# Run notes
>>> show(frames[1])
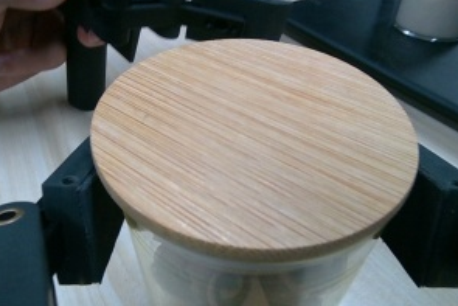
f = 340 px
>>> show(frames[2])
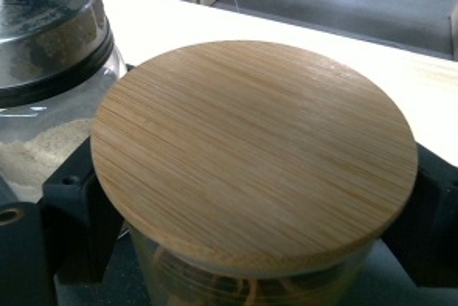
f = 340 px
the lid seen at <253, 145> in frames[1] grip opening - 6 cm
